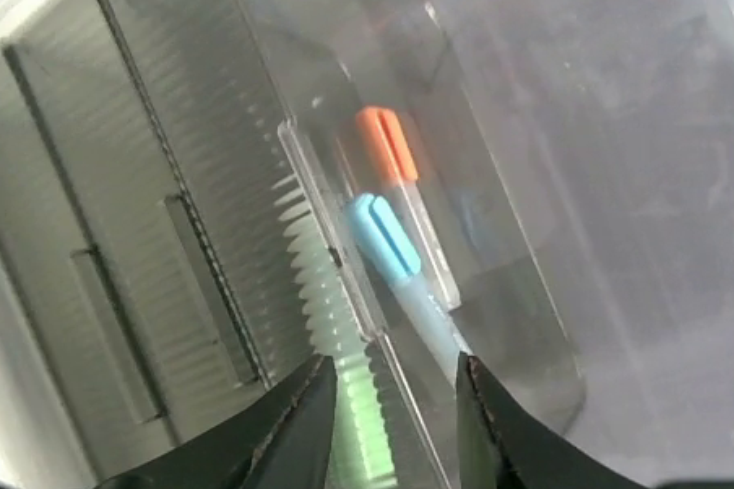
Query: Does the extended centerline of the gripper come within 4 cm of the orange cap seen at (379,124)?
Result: no
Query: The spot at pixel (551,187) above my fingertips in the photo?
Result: yes
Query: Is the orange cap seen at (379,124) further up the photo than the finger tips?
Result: yes
